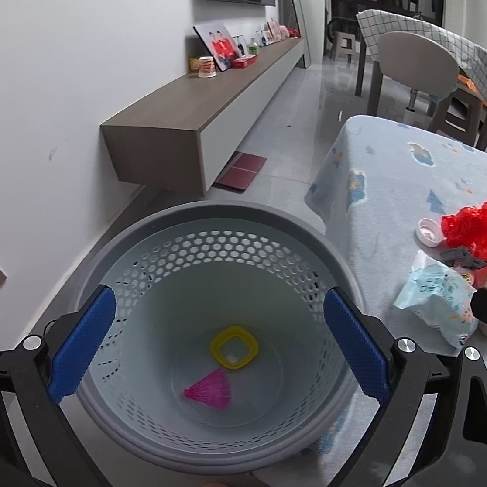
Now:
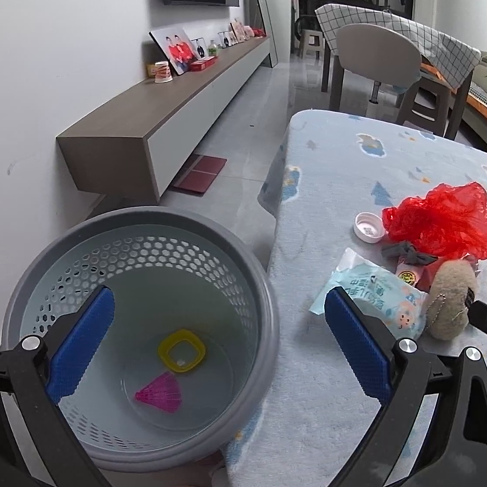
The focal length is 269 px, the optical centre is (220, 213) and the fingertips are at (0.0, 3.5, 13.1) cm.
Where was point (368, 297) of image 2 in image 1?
[442, 293]
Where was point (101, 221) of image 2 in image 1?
[175, 213]
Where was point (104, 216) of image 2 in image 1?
[178, 208]
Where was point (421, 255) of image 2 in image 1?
[476, 259]
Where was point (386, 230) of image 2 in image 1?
[444, 235]
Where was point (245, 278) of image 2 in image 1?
[331, 273]
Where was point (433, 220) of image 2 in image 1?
[485, 229]
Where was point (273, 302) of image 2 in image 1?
[362, 298]
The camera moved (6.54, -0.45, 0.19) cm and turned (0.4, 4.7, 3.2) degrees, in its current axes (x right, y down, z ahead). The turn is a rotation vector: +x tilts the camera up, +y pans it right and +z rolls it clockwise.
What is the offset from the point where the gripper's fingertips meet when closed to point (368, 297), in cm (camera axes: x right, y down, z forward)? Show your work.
In image 1: (442, 293)
Lens distortion: too large to triangulate
Depth ≈ 17.5 cm
Right of the camera ≈ 11.2 cm
Down from the camera ≈ 6.3 cm
Offset = (right, down, depth) − fingertips = (11.2, 6.3, 17.5) − (0.0, 3.5, 13.1) = (11.2, 2.8, 4.4) cm
Between the fingers? no
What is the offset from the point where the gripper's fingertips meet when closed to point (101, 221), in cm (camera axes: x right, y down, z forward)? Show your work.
In image 1: (175, 213)
Lens distortion: too large to triangulate
Depth ≈ 28.3 cm
Right of the camera ≈ -13.5 cm
Down from the camera ≈ 0.8 cm
Offset = (right, down, depth) − fingertips = (-13.5, 0.8, 28.3) − (0.0, 3.5, 13.1) = (-13.5, -2.7, 15.2) cm
Between the fingers? no
